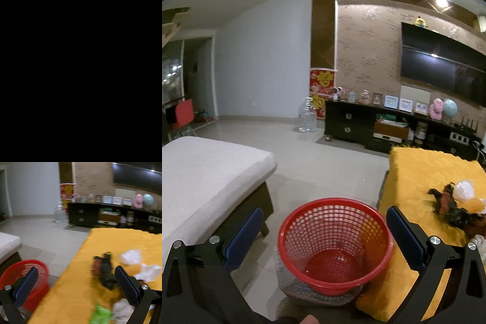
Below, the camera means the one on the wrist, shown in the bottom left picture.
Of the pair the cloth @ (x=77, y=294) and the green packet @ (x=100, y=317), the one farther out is the cloth.
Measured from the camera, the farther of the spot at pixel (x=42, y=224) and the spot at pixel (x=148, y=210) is the spot at pixel (x=42, y=224).
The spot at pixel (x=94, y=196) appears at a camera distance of 1.34 meters.
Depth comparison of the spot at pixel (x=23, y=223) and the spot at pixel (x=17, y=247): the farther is the spot at pixel (x=23, y=223).
